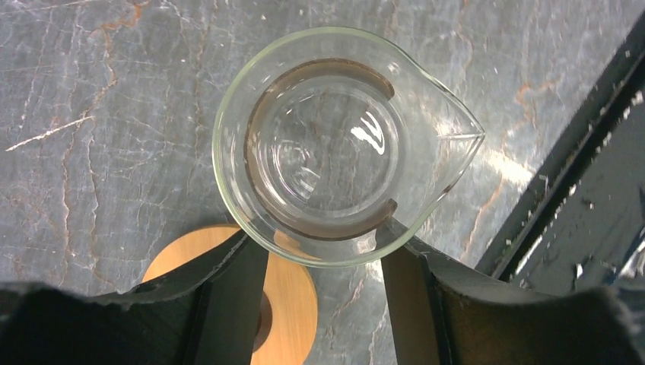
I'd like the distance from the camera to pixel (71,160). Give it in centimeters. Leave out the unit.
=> 23.4
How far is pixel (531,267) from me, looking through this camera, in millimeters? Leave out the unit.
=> 235
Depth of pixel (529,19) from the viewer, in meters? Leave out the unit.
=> 0.221
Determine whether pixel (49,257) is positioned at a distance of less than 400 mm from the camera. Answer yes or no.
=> yes
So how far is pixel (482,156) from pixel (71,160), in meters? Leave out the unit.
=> 0.293
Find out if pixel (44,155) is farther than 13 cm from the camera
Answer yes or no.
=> yes
